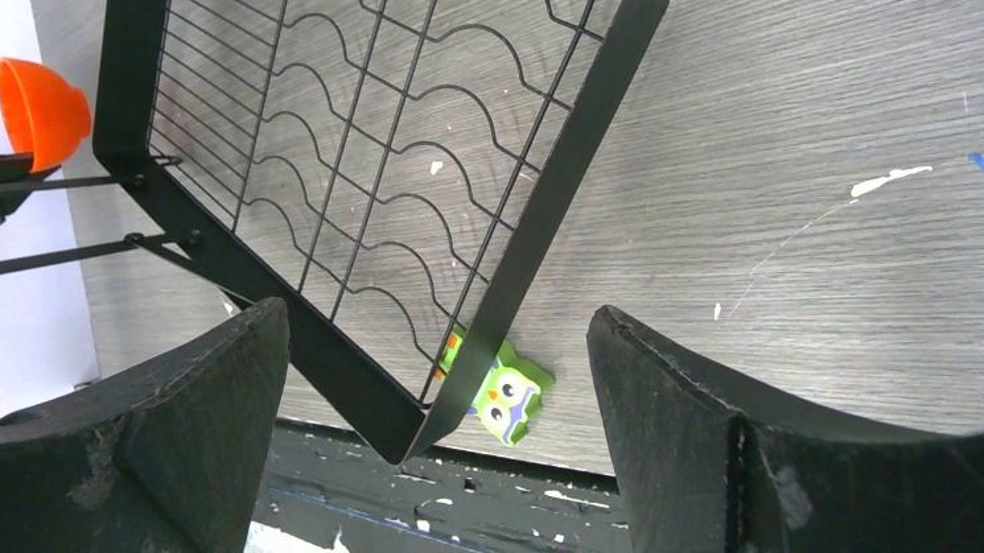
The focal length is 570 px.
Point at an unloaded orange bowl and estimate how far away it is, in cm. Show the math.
Location: (45, 110)
Opposite edges: (35, 63), (57, 165)
Size in the image = √((57 − 35)² + (165 − 63)²) = 104 px
True size ≈ 9.7 cm
Distance from the camera = focal length × true size / size in the image = 570 × 9.7 / 104 = 53.2 cm
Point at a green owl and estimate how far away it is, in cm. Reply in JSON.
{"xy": [507, 400], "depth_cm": 33.8}
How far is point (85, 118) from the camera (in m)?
0.57
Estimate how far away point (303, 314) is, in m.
0.41
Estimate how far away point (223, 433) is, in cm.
10.4
